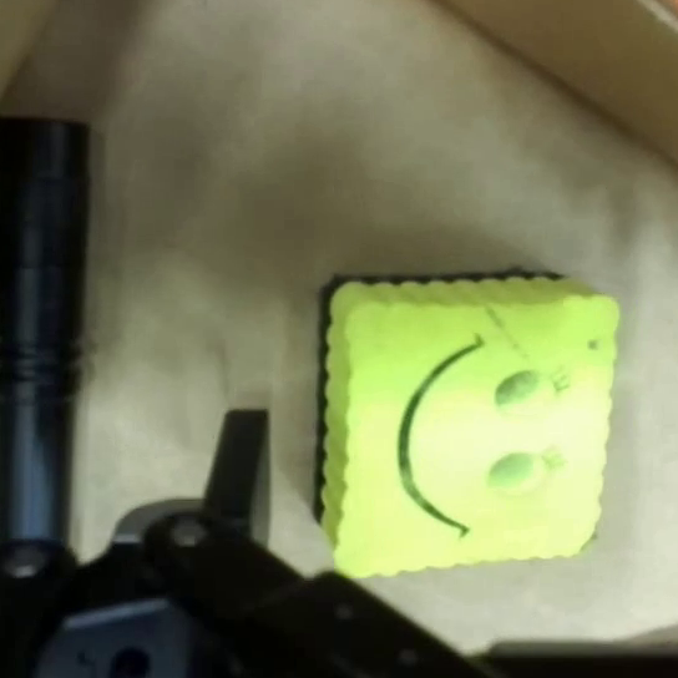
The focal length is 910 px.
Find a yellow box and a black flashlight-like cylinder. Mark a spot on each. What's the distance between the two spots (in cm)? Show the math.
Yellow box: pixel (479, 428), depth ~ 16.2 cm
Black flashlight-like cylinder: pixel (35, 315), depth ~ 15.4 cm
Difference in the image plane ~ 7.8 cm
Depth difference = 16.2 - 15.4 = 0.8 cm
Distance = sqrt(difference in the image plane**2 + depth difference**2) = sqrt(7.8**2 + 0.8**2) = 7.8 cm
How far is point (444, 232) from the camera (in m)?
0.182
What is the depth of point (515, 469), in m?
0.169
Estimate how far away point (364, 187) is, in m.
0.177
